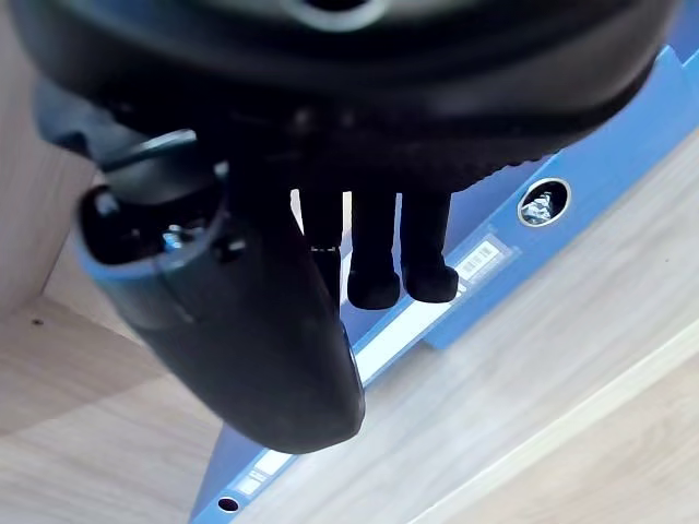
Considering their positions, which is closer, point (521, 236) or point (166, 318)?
point (166, 318)

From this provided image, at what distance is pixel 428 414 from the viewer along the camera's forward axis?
22.4 centimetres

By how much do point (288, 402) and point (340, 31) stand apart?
73 millimetres

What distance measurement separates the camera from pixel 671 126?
194 millimetres

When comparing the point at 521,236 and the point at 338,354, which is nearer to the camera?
the point at 338,354

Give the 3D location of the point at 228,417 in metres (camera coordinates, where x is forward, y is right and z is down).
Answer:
(0.078, -0.030, 0.036)

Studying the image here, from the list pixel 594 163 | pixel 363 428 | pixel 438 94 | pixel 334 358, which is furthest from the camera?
pixel 363 428

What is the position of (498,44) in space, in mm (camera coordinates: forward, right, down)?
(43, 19, -29)

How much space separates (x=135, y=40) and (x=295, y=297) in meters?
0.044

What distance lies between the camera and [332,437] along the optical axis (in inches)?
3.71

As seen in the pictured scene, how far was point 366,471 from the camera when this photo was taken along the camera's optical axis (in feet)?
0.800

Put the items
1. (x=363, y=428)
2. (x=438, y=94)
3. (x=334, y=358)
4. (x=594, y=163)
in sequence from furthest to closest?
(x=363, y=428) > (x=594, y=163) > (x=334, y=358) > (x=438, y=94)

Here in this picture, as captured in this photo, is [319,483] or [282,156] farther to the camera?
[319,483]

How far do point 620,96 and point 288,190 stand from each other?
61 millimetres

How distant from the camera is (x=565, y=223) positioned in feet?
0.710

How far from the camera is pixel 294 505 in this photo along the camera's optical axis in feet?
0.959

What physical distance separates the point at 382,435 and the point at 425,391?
0.049 metres

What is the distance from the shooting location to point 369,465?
0.802 feet

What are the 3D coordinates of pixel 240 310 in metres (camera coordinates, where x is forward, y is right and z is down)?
(0.057, -0.020, 0.008)

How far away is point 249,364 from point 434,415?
188 mm

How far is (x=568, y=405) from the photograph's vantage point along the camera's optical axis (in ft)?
0.502

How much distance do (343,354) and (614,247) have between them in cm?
18.0

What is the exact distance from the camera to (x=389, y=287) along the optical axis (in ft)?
0.426
